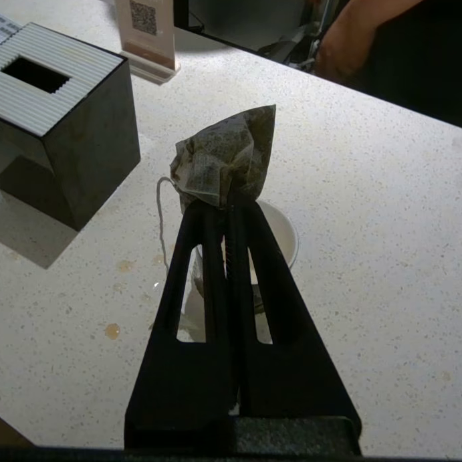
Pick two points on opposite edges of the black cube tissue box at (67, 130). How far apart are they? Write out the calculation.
Real size ≈ 19.5 cm
Opposite edges: (2, 42), (112, 192)
Size in the image = √((112 - 2)² + (192 - 42)²) = 186 px
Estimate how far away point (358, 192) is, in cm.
51.5
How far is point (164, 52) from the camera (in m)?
0.616
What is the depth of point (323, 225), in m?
0.492
